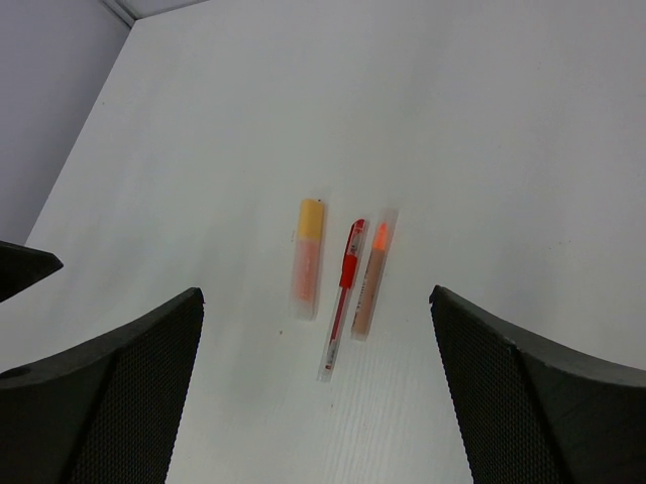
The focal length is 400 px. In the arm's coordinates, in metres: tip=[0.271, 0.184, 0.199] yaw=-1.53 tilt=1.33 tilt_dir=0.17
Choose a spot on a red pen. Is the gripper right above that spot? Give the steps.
Red pen: at (355, 241)
Where the gripper would land: (427, 362)
Error right in the image ≈ -0.052 m
Error up in the image ≈ 0.111 m
Image right, in the arm's axes = (cos(yaw), sin(yaw)) = (cos(-1.53), sin(-1.53)) = (0.041, -0.999)
Image up, in the arm's axes = (-sin(yaw), cos(yaw)) = (0.999, 0.041)
Move = error right · image right + error up · image up = -0.052 · (0.041, -0.999) + 0.111 · (0.999, 0.041) = (0.109, 0.056) m
Goal = tip + move = (0.271, 0.184) + (0.109, 0.056) = (0.380, 0.240) m
Length of the move = √(0.109² + 0.056²) = 0.123 m
Lined up (within 0.02 m)? 0.123 ≥ 0.02, so no
